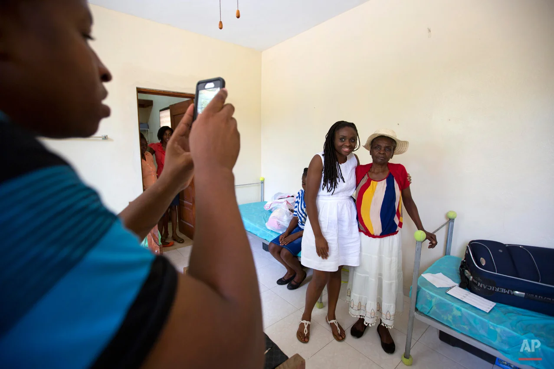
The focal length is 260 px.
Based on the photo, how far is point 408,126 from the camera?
2.39 metres

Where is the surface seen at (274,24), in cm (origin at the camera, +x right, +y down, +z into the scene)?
(-3, -198, 317)

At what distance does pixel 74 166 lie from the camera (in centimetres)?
26

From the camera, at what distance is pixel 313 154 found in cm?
336

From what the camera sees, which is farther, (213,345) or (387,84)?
(387,84)

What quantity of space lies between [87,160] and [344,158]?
278 cm

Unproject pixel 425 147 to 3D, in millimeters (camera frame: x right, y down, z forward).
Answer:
(1334, -335, 2299)

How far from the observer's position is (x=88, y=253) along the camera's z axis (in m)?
0.23

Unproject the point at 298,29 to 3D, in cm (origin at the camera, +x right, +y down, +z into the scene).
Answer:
(27, -198, 327)

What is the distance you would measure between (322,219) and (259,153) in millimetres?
2523

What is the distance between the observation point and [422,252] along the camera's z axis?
243cm

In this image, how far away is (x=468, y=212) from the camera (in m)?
2.12

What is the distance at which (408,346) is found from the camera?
1738mm

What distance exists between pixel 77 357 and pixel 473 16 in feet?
9.28

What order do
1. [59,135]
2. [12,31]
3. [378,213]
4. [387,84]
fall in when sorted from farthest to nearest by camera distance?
1. [387,84]
2. [378,213]
3. [59,135]
4. [12,31]

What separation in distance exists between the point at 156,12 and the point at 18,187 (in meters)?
3.49

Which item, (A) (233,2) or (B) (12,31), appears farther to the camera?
(A) (233,2)

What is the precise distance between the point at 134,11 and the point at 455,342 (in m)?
4.36

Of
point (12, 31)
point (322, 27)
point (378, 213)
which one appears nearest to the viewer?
point (12, 31)

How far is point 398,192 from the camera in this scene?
6.08 ft

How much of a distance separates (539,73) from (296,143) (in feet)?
7.85

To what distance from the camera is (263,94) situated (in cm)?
410

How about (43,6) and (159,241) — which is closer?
(43,6)
